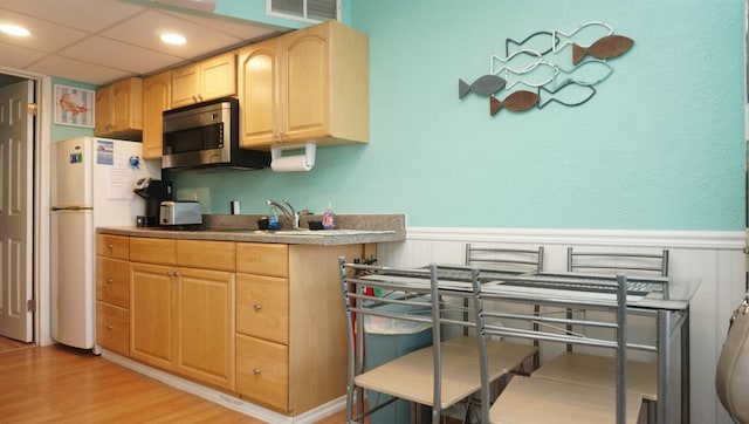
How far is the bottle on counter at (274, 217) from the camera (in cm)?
329.7
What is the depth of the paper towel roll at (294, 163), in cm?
310.2
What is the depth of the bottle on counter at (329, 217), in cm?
300.1
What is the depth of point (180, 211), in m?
3.572
